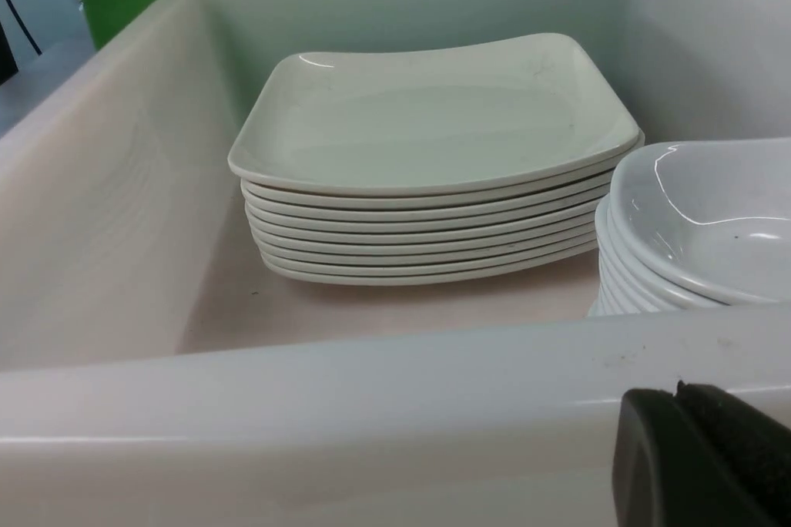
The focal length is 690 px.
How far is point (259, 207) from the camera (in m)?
0.372
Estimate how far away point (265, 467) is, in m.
0.143
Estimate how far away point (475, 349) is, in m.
0.153
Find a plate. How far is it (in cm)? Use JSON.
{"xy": [496, 114], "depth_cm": 47.2}
